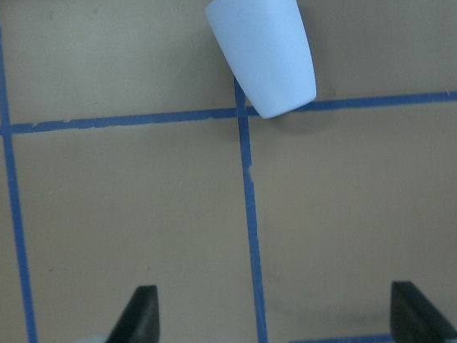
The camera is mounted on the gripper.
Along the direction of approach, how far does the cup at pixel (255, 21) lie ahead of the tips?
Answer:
Close to 6.5 inches.
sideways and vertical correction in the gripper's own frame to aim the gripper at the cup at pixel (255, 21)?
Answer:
Shift 0.1 inches left and 5.8 inches up.
